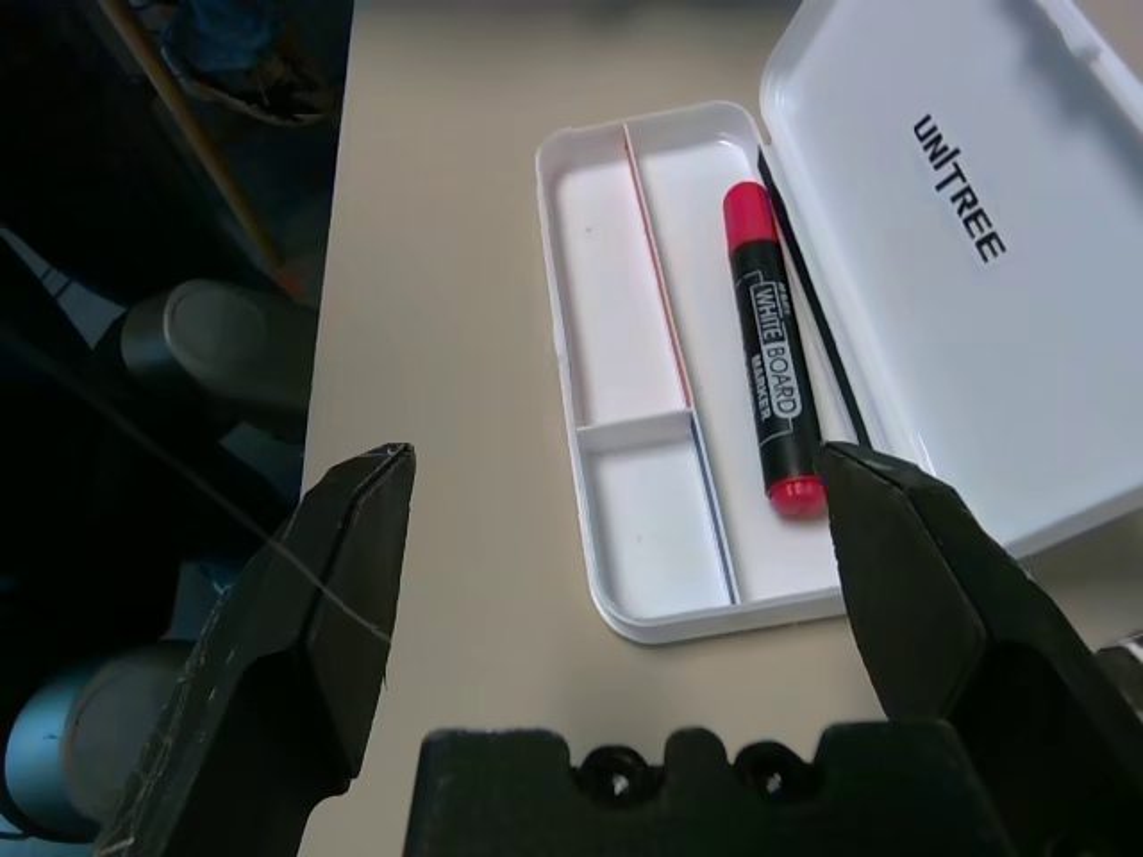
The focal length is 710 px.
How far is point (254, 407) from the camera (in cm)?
46.1
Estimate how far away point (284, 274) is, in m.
1.340
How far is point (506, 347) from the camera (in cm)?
25.0
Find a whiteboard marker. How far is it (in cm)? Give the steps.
Location: (772, 349)
Edge pixels: (746, 356), (800, 347)
Apparent span = √((800 - 746)² + (356 - 347)²) = 55 px
Actual span ≈ 1.6 cm
Distance from the camera = focal length · actual span / apparent span = 710 · 1.6 / 55 = 20.7 cm
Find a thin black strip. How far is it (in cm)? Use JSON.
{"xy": [813, 295], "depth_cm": 23.3}
